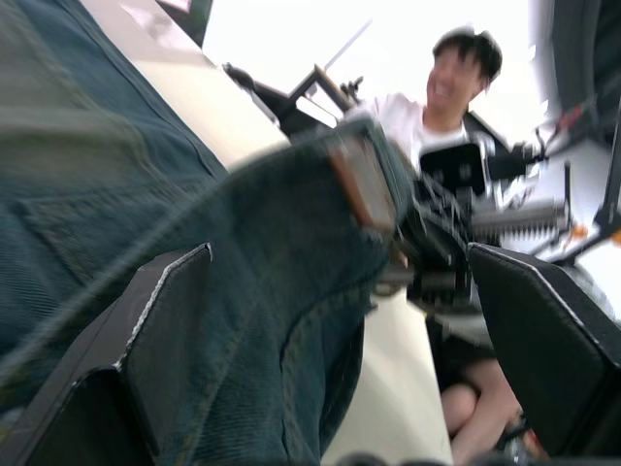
Between the surface at (110, 357) and the person near (456, 88), what's closest to the camera?
=> surface at (110, 357)
Between the surface at (45, 52) and the surface at (356, 247), what's closest to the camera?
=> surface at (356, 247)
Between the surface at (306, 432) and the surface at (610, 335), what's closest to the camera?
=> surface at (610, 335)
